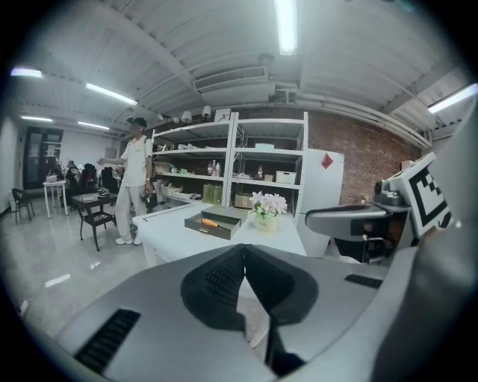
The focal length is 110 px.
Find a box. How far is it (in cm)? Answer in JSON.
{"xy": [282, 177], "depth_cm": 133.8}
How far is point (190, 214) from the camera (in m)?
0.67
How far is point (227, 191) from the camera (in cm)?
158.2
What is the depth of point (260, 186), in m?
2.08
